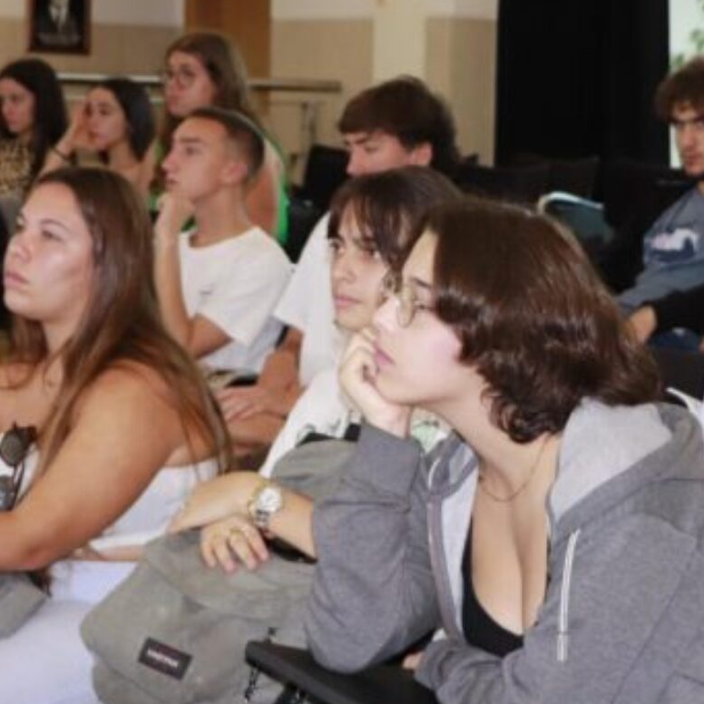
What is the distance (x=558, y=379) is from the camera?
2135mm

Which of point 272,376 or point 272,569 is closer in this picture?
point 272,569

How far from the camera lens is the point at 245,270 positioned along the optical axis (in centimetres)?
468

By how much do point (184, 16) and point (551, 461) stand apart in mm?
10299

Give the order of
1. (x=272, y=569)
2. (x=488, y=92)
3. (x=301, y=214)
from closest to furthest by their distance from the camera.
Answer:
(x=272, y=569) → (x=301, y=214) → (x=488, y=92)

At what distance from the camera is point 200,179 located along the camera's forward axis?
4654 millimetres

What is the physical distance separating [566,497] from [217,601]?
0.66 metres

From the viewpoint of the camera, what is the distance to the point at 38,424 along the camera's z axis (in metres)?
3.06

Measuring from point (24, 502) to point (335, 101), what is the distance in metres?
7.69

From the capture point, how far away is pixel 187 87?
6.34m

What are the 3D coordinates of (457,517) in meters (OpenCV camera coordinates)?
(0.13, 0.20, 2.36)

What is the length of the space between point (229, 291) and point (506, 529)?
2449mm

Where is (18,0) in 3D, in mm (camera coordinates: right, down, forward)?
(-1971, -2079, 11653)

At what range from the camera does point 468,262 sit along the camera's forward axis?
2149mm

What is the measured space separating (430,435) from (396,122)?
4.76ft

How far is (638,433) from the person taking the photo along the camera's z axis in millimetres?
2094

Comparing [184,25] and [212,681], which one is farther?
[184,25]

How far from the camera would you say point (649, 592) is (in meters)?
2.01

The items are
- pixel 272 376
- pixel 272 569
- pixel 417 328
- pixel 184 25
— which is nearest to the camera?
pixel 417 328

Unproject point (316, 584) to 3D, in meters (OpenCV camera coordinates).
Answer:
(-0.04, 0.28, 2.38)

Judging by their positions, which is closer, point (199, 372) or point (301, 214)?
point (199, 372)

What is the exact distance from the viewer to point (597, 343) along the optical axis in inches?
84.2

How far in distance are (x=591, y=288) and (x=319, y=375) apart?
1307mm
